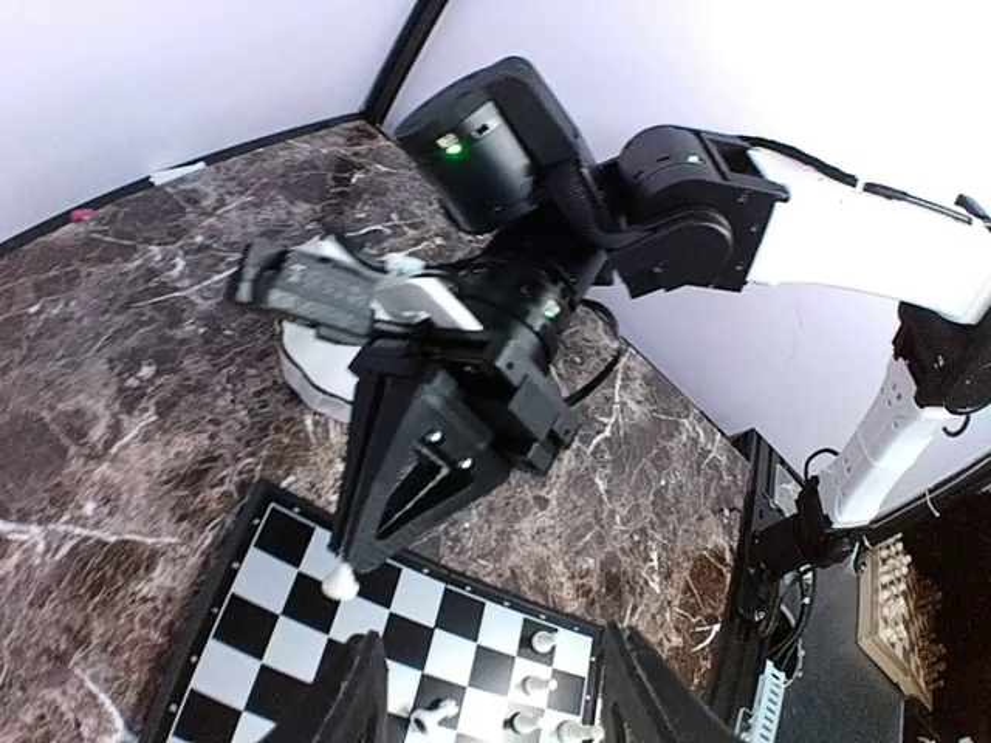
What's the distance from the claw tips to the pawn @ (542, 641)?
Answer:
roughly 11.4 inches
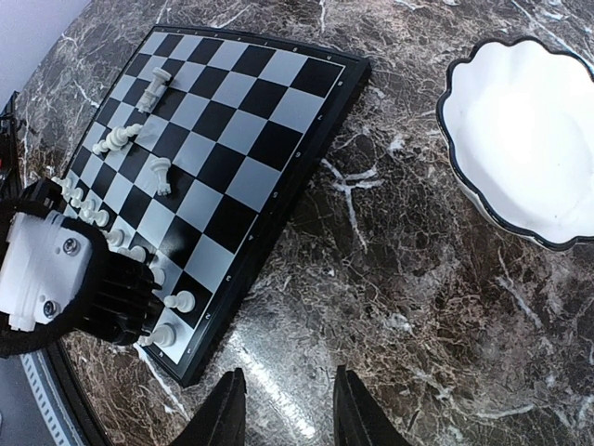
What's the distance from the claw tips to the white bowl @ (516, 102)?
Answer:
roughly 9.0 inches
